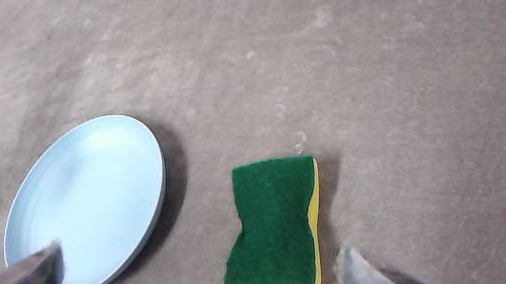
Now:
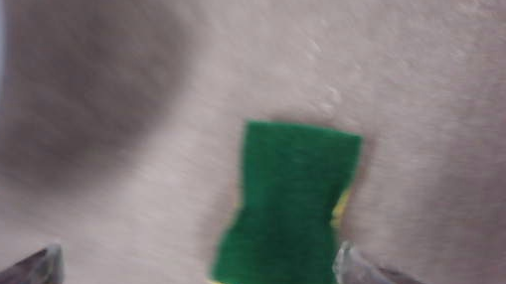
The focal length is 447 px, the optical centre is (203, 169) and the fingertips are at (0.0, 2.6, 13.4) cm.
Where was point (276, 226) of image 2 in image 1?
[262, 235]
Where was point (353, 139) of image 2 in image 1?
[307, 159]
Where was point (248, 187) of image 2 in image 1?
[240, 214]
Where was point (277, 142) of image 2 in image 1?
[253, 176]
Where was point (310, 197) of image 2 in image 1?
[282, 207]
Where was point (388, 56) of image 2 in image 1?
[335, 97]
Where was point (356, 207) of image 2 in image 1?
[333, 211]
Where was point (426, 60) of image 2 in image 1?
[365, 91]
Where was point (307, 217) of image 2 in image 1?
[283, 223]
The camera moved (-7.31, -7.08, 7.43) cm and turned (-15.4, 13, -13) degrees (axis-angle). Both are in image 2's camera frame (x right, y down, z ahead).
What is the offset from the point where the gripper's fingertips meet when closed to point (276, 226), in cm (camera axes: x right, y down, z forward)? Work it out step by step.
Same point in image 1: (262, 235)
Lens distortion: small
Corrected for the turn = (262, 235) rotated by (15.4, -13, 13) degrees = (158, 115)
Shift in x = 158 − 276 = -118 px
Pixels from centre = 158 − 203 = -45 px
Depth = (focal length × move right − pixels from centre × move ahead) / shift = (447 × (-7.31) − (-45) × 7.43) / (-118) = (-3267.57 − (-334.35)) / (-118) = -2933.22 / (-118) = 24.9 cm
Right of the camera = (x − centre x) × depth / focal length = (276 − 203) × 24.9 / 447 = 4.1 cm
Down from the camera = (y − centre y) × depth / focal length = (226 − 169) × 24.9 / 447 = 3.2 cm
Offset = (right, down, depth) − fingertips = (4.1, 3.2, 24.9) − (0.0, 2.6, 13.4) = (4.1, 0.6, 11.5) cm
Between the fingers? no
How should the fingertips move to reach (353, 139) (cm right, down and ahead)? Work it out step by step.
Same point in image 1: (307, 159)
Lens distortion: small
Corrected for the turn = (307, 159) rotated by (15.4, -13, 13) degrees = (219, 50)
Shift in x = 219 − 353 = -134 px
Pixels from centre = 219 − 203 = 16 px
Depth = (focal length × move right − pixels from centre × move ahead) / shift = (447 × (-7.31) − 16 × 7.43) / (-134) = (-3267.57 − 118.88) / (-134) = -3386.45 / (-134) = 25.3 cm
Right of the camera = (x − centre x) × depth / focal length = (353 − 203) × 25.3 / 447 = 8.5 cm
Down from the camera = (y − centre y) × depth / focal length = (139 − 169) × 25.3 / 447 = -1.7 cm
Offset = (right, down, depth) − fingertips = (8.5, -1.7, 25.3) − (0.0, 2.6, 13.4) = (8.5, -4.3, 11.9) cm
Between the fingers? no
